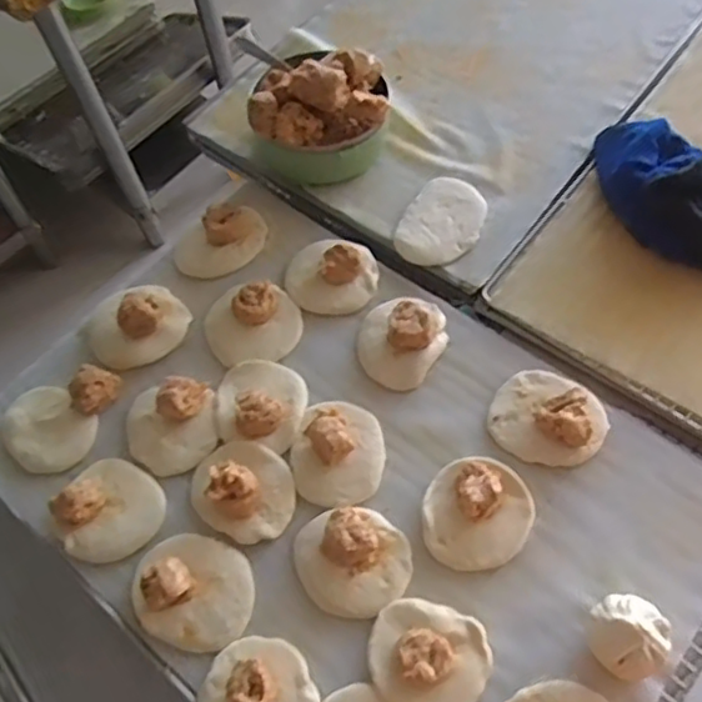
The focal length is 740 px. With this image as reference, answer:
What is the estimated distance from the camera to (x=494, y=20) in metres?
0.883

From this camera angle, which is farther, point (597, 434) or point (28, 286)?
point (28, 286)

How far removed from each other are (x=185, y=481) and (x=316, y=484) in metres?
0.114

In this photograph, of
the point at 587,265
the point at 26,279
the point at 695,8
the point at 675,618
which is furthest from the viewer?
the point at 26,279

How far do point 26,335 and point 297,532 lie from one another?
1.414 meters

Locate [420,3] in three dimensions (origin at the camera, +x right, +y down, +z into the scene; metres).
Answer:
(0.086, -0.430, 0.915)

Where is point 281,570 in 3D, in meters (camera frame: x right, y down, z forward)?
(-0.055, 0.174, 0.587)

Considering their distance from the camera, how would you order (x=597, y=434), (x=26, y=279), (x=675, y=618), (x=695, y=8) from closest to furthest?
(x=675, y=618) → (x=597, y=434) → (x=695, y=8) → (x=26, y=279)

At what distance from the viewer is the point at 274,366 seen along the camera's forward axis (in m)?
0.675

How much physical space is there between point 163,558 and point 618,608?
33.6 centimetres

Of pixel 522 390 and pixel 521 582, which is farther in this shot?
pixel 522 390

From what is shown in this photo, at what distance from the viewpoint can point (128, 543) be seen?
60.4cm

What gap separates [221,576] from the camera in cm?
58.1

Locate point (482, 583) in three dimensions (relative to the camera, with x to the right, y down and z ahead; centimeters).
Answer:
(10.4, 18.3, 58.2)

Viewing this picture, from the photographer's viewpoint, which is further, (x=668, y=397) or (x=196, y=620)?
(x=668, y=397)

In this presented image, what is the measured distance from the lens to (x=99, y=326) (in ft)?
2.290

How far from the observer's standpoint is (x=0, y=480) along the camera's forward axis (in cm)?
64.6

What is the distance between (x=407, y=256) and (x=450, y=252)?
4.1cm

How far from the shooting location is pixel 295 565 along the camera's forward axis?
1.927 feet

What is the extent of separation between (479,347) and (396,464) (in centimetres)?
13.6

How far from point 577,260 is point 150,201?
3.953ft

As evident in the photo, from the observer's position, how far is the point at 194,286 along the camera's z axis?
0.743m

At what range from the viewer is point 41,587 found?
654mm
